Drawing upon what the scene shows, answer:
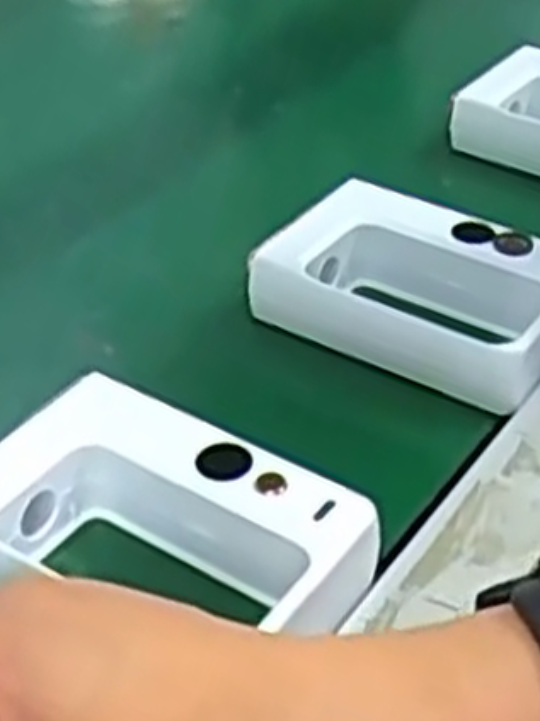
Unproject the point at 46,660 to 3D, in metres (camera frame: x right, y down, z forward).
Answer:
(-0.038, 0.050, 0.219)

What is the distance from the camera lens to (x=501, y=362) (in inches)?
14.32

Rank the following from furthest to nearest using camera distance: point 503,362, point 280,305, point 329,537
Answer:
point 280,305
point 503,362
point 329,537

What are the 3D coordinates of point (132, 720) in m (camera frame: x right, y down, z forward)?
(-0.022, 0.057, 0.209)

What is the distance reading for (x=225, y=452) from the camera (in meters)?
0.326

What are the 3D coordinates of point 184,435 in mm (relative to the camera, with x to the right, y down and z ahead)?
(-22, 19, 330)

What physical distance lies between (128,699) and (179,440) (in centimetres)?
12.2

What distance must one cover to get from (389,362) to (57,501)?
114 millimetres

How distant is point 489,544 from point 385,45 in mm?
725

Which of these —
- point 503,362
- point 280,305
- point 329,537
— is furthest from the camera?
point 280,305

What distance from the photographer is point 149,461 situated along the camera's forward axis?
32.5cm

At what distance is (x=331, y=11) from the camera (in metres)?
0.972

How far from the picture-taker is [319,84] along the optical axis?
1010mm

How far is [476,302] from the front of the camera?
0.407 meters

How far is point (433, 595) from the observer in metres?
0.317

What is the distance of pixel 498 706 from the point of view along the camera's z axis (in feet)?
0.703

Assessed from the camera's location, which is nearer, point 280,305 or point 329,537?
point 329,537

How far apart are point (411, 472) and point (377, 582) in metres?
0.081

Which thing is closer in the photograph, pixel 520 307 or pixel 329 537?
pixel 329 537

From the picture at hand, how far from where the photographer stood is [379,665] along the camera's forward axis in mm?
220

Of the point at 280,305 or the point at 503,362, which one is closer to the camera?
the point at 503,362

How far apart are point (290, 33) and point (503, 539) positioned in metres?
0.730
